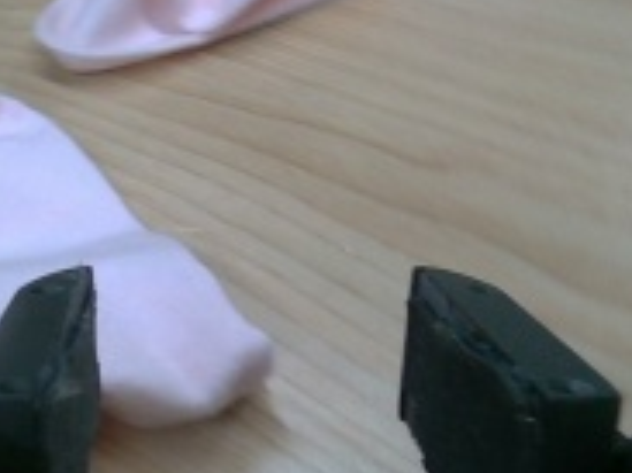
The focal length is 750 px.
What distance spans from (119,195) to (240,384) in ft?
0.235

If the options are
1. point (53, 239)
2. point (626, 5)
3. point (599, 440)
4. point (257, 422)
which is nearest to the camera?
point (599, 440)

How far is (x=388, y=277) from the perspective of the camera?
0.571 feet

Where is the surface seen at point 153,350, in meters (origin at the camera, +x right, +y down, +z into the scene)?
(-0.030, 0.021, 0.136)

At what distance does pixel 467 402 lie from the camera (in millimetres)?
84

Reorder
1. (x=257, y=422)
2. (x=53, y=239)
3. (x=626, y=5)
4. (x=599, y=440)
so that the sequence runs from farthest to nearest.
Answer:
(x=626, y=5), (x=53, y=239), (x=257, y=422), (x=599, y=440)

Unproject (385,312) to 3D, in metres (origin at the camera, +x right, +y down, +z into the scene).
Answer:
(0.015, 0.017, 0.168)

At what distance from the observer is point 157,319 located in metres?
0.142

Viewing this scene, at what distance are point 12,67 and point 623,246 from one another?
0.593ft

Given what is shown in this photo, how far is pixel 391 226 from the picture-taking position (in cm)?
18.3

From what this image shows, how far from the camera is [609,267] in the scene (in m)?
0.173

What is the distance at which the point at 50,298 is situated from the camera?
0.287 ft

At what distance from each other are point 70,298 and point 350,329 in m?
0.088

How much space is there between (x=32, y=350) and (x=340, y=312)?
0.101 metres

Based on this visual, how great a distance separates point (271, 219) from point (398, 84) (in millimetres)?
56

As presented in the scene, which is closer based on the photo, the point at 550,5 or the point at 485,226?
the point at 485,226

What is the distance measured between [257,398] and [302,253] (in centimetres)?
3.9

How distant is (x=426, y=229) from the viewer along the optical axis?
182 millimetres

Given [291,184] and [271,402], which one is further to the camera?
[291,184]

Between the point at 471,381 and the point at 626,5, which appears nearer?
the point at 471,381

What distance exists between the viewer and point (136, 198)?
19.3cm

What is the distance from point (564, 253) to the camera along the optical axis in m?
0.176

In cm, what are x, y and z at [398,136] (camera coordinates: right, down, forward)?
(2.0, -2.5, 20.1)
